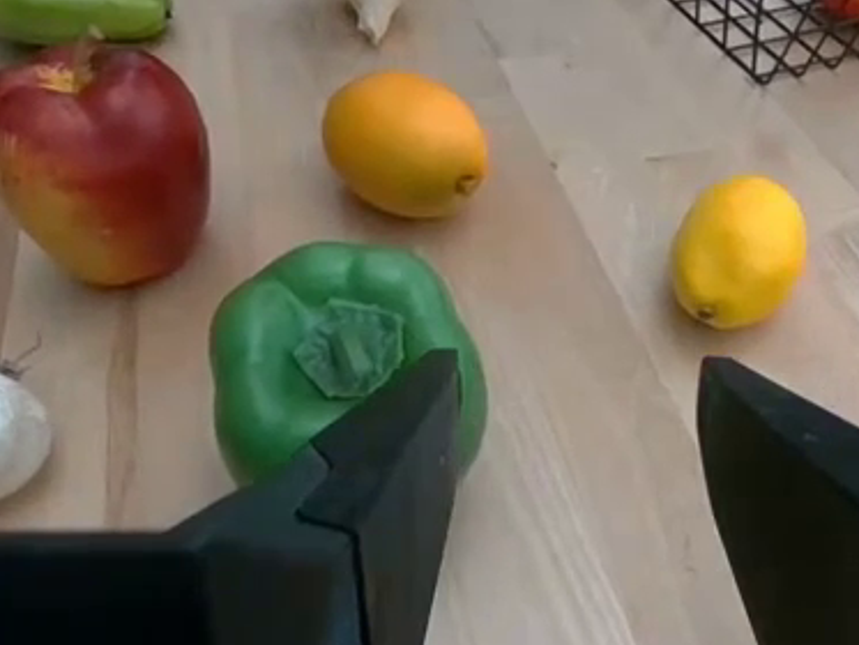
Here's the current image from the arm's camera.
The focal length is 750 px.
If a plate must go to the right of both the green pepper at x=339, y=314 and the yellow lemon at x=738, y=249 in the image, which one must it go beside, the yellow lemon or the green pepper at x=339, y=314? The yellow lemon
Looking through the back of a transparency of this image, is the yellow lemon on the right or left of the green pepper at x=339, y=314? Left
